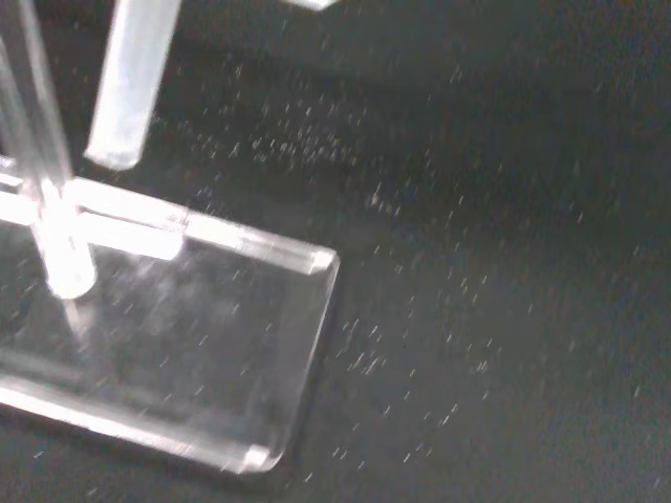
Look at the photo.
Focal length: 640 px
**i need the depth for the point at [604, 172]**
0.361 m

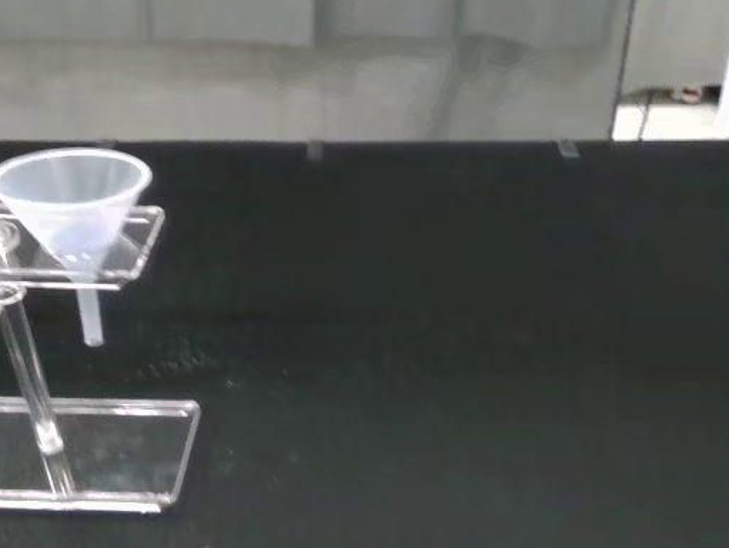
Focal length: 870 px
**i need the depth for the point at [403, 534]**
0.578 m

